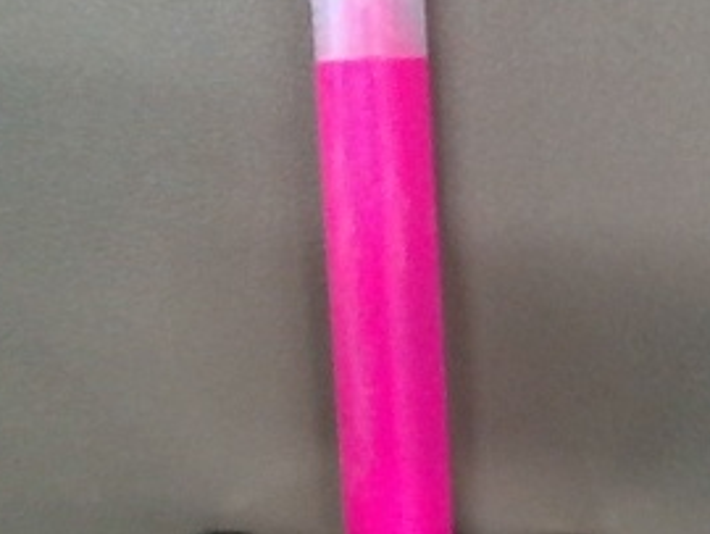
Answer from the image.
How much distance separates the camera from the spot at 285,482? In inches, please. 6.3 inches
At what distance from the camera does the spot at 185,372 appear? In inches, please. 6.3 inches
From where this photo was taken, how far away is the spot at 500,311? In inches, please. 5.9 inches
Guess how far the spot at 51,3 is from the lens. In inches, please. 6.0 inches
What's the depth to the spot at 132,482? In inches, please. 6.4 inches
